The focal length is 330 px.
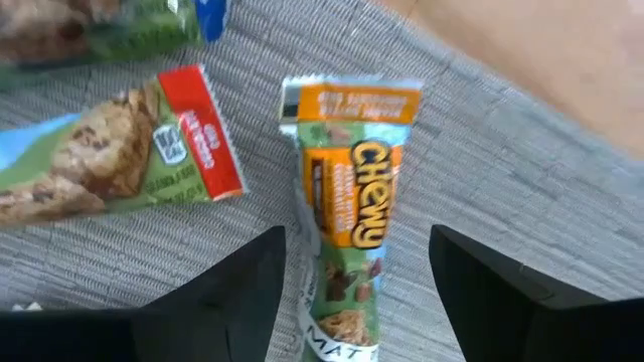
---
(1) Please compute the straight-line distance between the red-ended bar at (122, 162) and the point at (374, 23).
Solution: 0.088 m
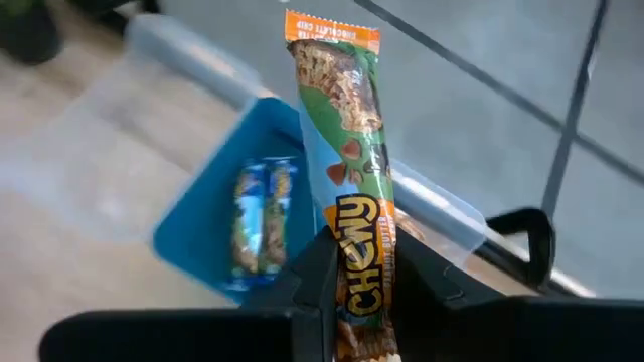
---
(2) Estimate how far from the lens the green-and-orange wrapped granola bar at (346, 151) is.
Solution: 0.096 m
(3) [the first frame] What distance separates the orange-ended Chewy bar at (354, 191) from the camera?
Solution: 0.101 m
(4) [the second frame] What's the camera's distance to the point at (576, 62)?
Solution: 1.614 m
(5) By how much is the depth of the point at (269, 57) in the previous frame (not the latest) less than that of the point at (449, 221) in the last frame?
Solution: 0.276 m
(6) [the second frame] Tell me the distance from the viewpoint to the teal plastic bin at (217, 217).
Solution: 0.342 m
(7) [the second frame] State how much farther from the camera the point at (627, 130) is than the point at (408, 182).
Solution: 1.181 m
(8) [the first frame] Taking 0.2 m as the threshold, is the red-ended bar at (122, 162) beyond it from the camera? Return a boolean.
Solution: False
